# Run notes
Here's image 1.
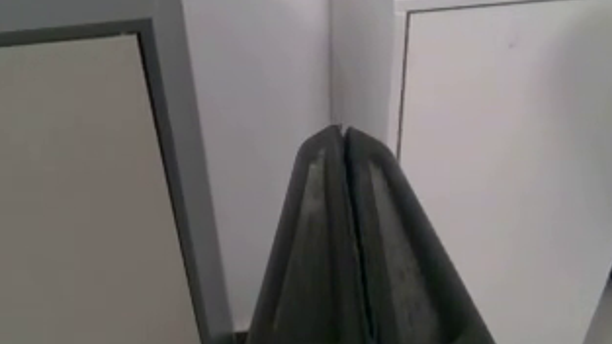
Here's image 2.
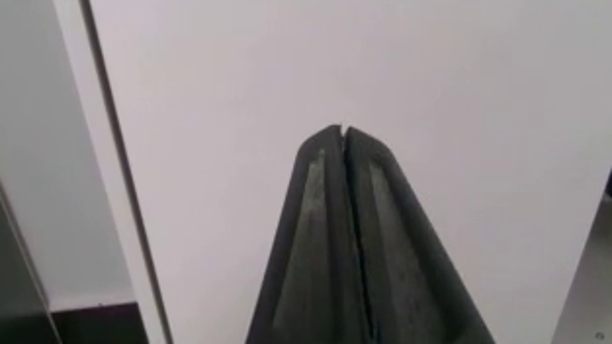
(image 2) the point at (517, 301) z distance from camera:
42 centimeters
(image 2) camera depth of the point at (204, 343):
41 centimeters
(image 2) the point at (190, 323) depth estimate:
39 centimeters
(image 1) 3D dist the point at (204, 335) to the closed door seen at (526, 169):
39 centimeters
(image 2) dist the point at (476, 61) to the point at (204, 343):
24 centimeters
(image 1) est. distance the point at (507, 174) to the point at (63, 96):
41 centimeters
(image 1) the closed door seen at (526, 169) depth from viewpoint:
62 centimeters
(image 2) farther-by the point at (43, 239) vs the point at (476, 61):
40 centimeters
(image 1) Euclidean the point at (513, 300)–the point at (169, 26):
49 centimeters
